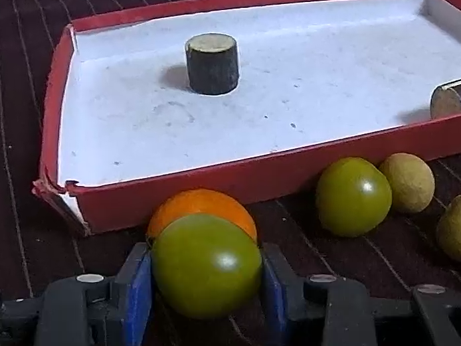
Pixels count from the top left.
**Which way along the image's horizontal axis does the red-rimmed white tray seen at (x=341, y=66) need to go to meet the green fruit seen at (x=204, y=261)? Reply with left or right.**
left

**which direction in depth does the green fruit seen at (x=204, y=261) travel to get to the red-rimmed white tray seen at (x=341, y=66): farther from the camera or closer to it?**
farther

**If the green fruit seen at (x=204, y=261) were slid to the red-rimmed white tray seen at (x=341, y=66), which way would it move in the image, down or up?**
up

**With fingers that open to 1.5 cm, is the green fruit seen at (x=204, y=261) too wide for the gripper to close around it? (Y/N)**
Y.

